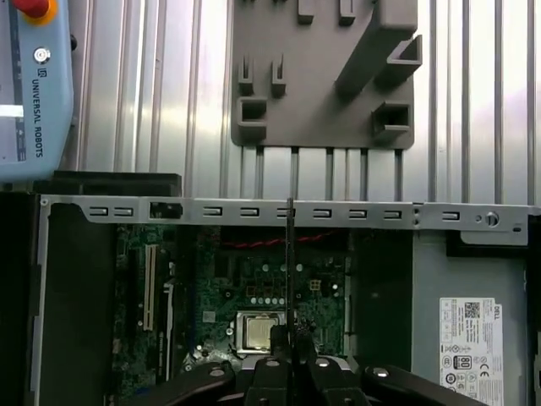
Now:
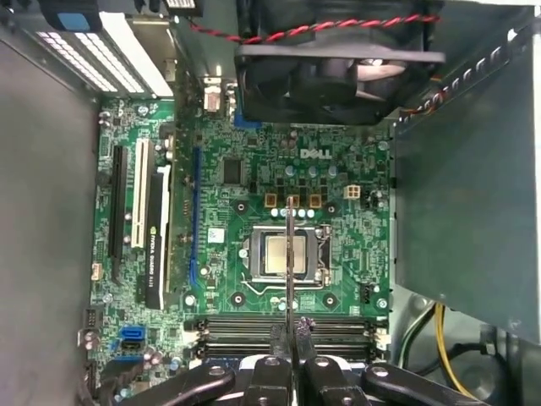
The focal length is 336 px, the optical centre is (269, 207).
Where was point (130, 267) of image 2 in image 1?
[142, 342]
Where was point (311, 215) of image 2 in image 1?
[282, 302]
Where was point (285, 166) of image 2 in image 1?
[262, 263]
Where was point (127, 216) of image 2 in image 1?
[140, 305]
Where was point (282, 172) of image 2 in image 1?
[260, 267]
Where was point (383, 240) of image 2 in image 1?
[339, 319]
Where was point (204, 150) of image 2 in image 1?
[199, 249]
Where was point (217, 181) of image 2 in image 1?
[209, 274]
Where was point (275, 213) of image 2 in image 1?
[254, 301]
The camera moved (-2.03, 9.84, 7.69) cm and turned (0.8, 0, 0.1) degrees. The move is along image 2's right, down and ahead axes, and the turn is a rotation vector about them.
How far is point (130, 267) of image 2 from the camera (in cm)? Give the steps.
In image 1: (142, 342)
Lens distortion: small
With the camera's turn undone = (142, 342) rotated by (-0.8, 0, -0.1) degrees = (142, 348)
Parallax in y = 348 - 267 = 81 px
Pixels from centre = 348 - 207 = 141 px
Depth = (focal length * move down - pixels from centre * move ahead) / parallax = (336 * 9.84 - 141 * 7.69) / 81 = (3306.24 - 1084.29) / 81 = 2221.95 / 81 = 27.4 cm
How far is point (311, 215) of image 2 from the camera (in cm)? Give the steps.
In image 1: (282, 302)
Lens distortion: small
With the camera's turn undone = (282, 302) rotated by (-0.8, 0, -0.1) degrees = (282, 307)
Parallax in y = 307 - 215 = 92 px
Pixels from centre = 307 - 207 = 100 px
Depth = (focal length * move down - pixels from centre * move ahead) / parallax = (336 * 9.84 - 100 * 7.69) / 92 = (3306.24 - 769) / 92 = 2537.24 / 92 = 27.6 cm
